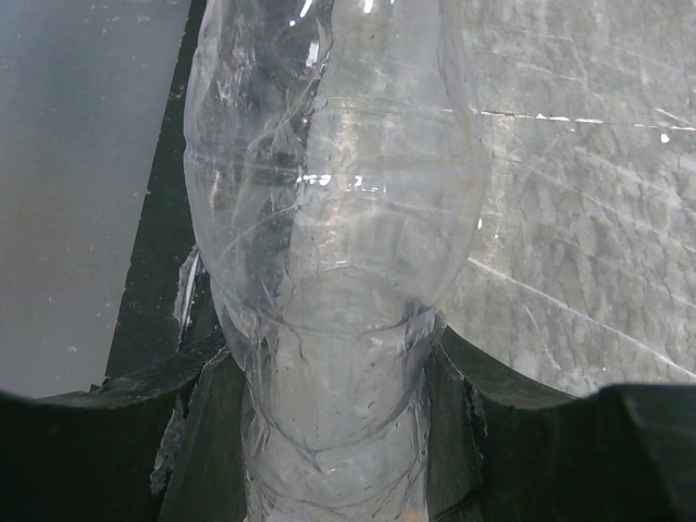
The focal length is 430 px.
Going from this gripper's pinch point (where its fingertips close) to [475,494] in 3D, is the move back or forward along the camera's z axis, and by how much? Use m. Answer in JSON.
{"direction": "back", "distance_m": 0.075}

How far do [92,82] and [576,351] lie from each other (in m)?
0.43

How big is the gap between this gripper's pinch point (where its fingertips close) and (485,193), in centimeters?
19.2

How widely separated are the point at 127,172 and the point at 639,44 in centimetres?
40.0

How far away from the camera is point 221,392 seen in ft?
0.32

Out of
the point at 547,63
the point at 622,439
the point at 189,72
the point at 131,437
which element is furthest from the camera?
the point at 189,72

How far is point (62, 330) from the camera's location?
31.6 cm

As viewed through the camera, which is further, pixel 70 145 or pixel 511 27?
pixel 70 145

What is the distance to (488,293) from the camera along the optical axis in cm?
28.9

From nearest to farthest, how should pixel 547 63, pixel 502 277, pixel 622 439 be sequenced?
pixel 622 439 < pixel 502 277 < pixel 547 63

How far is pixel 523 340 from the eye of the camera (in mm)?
281

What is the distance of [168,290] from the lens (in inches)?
12.27

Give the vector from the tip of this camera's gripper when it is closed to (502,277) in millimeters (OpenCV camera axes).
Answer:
(105, -6, 141)

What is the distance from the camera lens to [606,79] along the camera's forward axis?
0.31 m

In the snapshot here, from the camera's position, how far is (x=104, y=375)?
12.02 inches

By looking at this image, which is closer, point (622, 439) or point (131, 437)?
point (622, 439)

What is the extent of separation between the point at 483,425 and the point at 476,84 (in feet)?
1.01

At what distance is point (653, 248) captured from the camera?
0.927 feet

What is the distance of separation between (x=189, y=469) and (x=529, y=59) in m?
0.34

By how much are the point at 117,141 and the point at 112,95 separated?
4.4 centimetres

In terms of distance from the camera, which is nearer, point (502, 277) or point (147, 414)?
point (147, 414)

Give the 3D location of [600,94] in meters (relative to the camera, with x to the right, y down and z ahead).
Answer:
(0.177, -0.120, 0.307)

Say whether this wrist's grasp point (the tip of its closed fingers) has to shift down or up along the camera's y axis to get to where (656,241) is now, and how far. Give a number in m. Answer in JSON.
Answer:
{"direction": "up", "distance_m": 0.030}

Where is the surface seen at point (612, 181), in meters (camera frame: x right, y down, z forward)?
(0.178, -0.054, 0.294)

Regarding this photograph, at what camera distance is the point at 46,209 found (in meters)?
0.34

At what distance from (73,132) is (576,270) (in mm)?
403

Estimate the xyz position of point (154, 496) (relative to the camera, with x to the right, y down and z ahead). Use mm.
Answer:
(-34, 40, 72)
